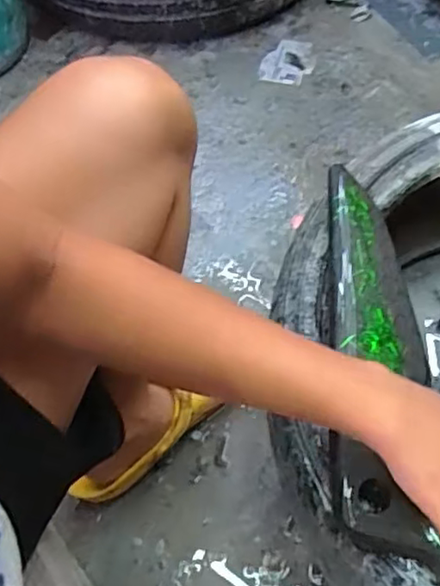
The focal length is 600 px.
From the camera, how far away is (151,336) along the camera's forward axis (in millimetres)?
351

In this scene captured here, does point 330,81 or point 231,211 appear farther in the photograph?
point 330,81

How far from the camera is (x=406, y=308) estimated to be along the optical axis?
1.732 feet

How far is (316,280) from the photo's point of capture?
55.9cm

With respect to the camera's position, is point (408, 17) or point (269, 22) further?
point (269, 22)

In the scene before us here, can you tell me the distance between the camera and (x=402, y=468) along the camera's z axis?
1.180 ft

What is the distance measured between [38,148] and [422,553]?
0.370 meters

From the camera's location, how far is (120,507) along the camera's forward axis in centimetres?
71.4

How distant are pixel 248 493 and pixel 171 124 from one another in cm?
45.8

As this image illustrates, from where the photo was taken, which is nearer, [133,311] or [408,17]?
[133,311]

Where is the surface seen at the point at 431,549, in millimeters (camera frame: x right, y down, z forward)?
(144, 172, 421)

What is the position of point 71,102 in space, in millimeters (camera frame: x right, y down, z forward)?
(-93, -119, 372)

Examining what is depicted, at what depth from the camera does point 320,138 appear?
0.917 m

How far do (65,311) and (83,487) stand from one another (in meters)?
0.388

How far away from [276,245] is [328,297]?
0.941 ft

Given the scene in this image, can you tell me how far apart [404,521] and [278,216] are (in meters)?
0.497

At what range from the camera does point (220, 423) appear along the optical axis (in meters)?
0.746

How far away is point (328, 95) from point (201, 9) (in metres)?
0.254

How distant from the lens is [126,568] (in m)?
0.679

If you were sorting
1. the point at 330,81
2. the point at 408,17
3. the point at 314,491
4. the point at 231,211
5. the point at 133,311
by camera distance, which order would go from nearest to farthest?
1. the point at 133,311
2. the point at 314,491
3. the point at 408,17
4. the point at 231,211
5. the point at 330,81

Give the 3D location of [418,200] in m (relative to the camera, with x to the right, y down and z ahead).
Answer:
(0.291, -0.135, 0.859)

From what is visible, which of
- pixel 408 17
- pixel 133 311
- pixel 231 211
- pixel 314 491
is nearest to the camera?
pixel 133 311

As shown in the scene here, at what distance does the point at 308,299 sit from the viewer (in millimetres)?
552
